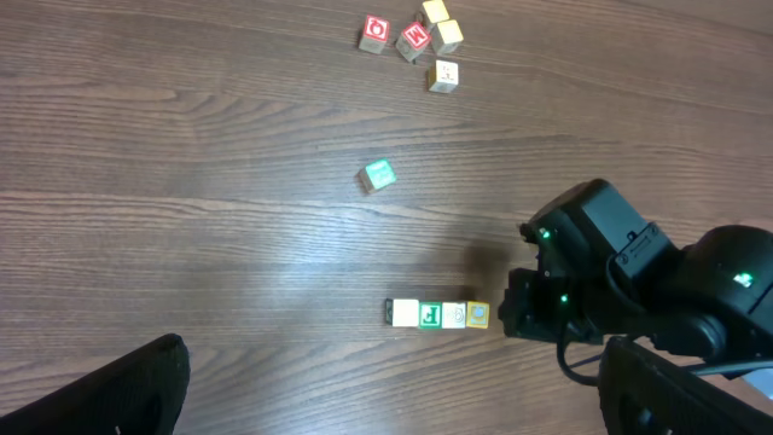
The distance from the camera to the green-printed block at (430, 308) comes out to 45.7 cm.
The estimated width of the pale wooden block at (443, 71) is 3.9 cm.
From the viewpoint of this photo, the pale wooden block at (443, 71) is 50.4 cm away.
